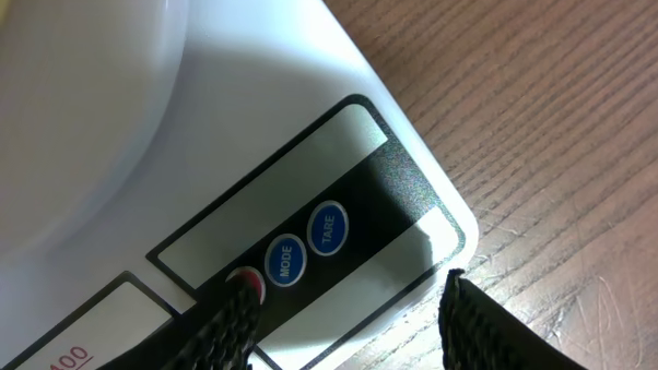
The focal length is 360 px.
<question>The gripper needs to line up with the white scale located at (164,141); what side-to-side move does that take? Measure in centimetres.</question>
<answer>4.3cm to the left</answer>
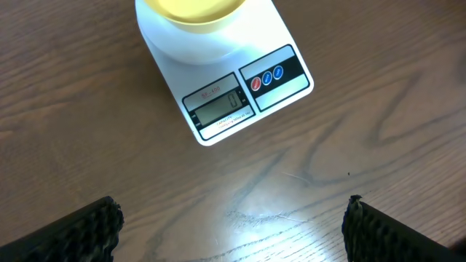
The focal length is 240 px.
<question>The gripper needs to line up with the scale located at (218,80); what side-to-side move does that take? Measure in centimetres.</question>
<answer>1.8cm to the left</answer>
